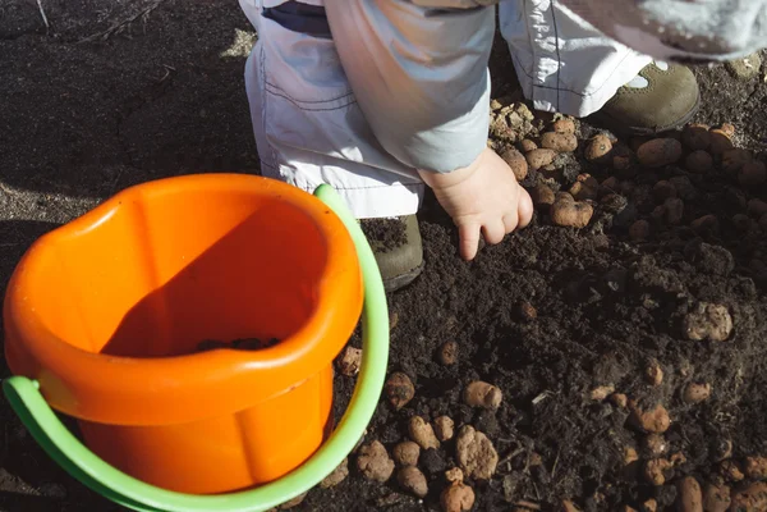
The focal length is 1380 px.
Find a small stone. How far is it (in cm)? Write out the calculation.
Position in the image: (476, 453)
Endpoints: (463, 426), (487, 479)
Apparent span = √((487 - 463)² + (479 - 426)²) = 58 px
Real span ≈ 4.5 cm
Depth = focal length × real span / apparent span = 1380 × 4.5 / 58 = 107.1 cm
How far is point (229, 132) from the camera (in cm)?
134.5
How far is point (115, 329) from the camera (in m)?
1.068
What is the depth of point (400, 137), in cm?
114.6
